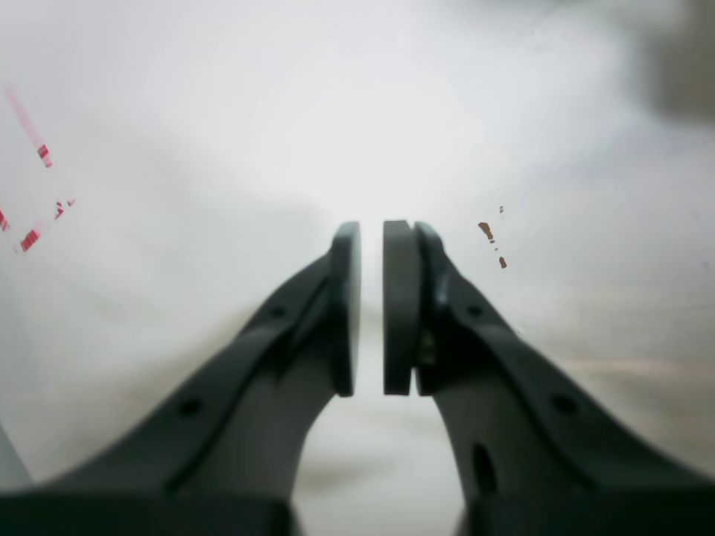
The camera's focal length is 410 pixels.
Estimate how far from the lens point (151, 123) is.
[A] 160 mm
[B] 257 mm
B
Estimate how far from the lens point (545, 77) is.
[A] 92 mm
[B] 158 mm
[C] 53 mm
B
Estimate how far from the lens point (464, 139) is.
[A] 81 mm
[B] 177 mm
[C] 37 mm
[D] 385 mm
B
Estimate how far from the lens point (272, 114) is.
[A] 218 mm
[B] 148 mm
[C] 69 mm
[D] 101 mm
A
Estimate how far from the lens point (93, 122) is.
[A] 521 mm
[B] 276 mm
B
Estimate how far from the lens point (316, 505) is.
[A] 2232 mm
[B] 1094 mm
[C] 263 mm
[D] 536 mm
C
